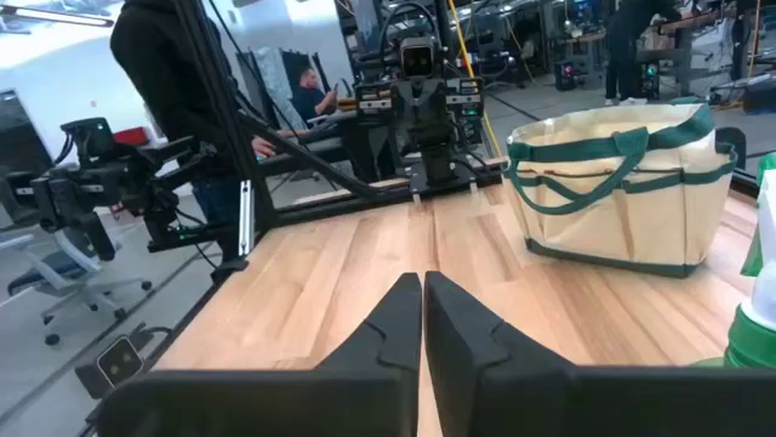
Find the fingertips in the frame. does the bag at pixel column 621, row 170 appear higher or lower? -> higher
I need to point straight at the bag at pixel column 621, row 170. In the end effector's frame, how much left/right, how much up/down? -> right: 195 mm; down: 23 mm
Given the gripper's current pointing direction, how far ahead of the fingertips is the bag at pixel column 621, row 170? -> 238 mm
